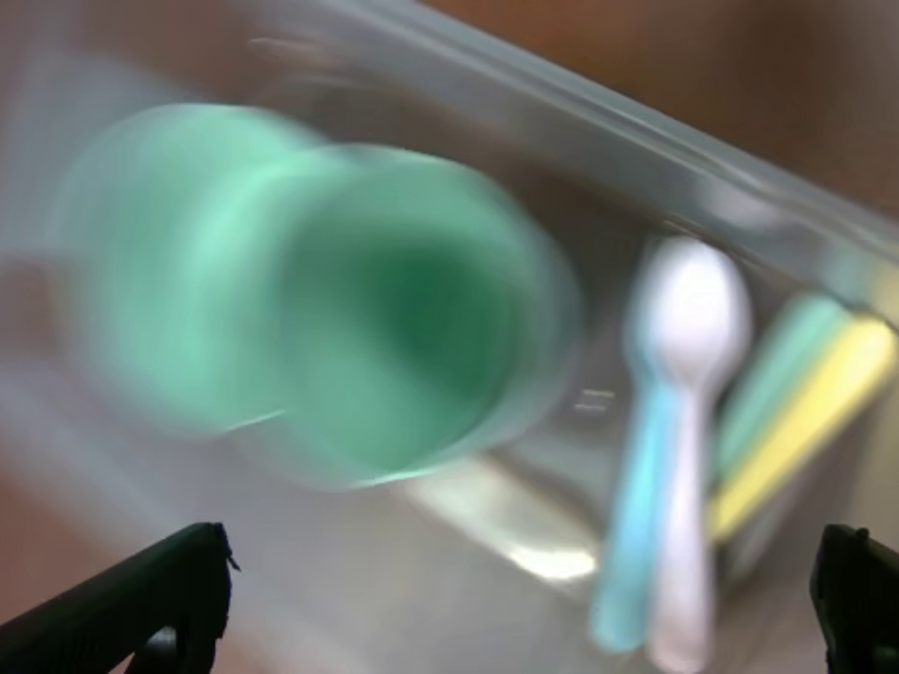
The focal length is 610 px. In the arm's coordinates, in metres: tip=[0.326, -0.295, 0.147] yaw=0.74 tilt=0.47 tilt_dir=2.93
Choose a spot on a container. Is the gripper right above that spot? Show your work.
Container: at (422, 573)
Spot straight below the gripper: (633, 392)
Error right in the picture ≈ -0.094 m
Error up in the picture ≈ -0.090 m
Picture right, in the arm's axes = (cos(yaw), sin(yaw)) = (cos(0.74), sin(0.74)) = (0.738, 0.674)
Picture up, in the arm's axes = (-sin(yaw), cos(yaw)) = (-0.674, 0.738)
Move = error right * picture right + error up * picture up = -0.094 * (0.738, 0.674) + (-0.090) * (-0.674, 0.738) = (-0.009, -0.130) m
Target = tip + move = (0.326, -0.295) + (-0.009, -0.130) = (0.317, -0.425) m
Distance to move = sqrt((-0.009)^2 + (-0.130)^2) = 0.130 m
Lined up (within 0.02 m)? 0.130 >= 0.02, so no
